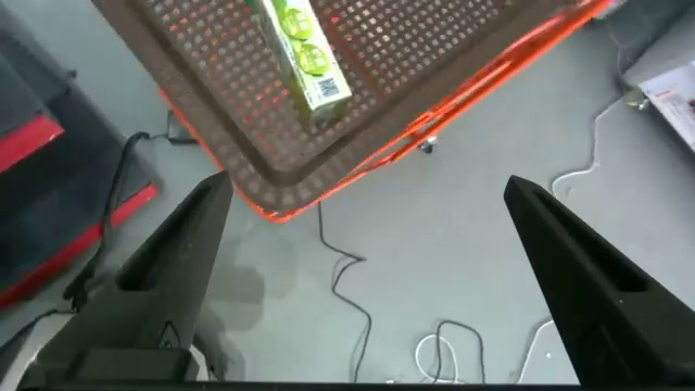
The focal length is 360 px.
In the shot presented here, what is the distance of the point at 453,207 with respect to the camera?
1.212 metres

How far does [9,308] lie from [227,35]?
40.47 inches

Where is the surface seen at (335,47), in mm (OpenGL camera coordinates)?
(-12, 152, -362)

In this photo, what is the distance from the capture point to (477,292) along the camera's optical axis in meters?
1.180

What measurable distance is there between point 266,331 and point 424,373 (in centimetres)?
51.2

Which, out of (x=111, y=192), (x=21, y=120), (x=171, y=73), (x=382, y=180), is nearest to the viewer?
(x=171, y=73)

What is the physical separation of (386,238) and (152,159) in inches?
29.81

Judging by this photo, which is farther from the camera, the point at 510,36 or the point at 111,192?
the point at 111,192

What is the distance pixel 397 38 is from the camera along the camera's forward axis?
376mm

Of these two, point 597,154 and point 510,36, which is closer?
point 510,36

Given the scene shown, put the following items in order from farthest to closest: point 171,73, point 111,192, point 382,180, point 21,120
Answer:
point 382,180, point 111,192, point 21,120, point 171,73

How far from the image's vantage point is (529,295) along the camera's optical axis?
1221 mm

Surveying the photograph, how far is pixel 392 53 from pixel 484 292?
1033 mm

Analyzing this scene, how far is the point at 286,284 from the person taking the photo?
1.062 metres

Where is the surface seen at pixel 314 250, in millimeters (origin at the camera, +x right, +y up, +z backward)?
(-100, -172, -1094)

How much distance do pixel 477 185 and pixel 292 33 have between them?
3.562 feet

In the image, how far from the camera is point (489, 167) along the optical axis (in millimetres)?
1266

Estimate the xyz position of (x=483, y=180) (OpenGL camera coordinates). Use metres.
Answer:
(0.486, 0.050, -1.253)

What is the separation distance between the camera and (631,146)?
1.407 metres

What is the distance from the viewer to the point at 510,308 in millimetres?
1199

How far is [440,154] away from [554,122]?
1.673ft

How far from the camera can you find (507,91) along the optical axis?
1.330m

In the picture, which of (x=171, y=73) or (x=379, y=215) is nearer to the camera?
(x=171, y=73)
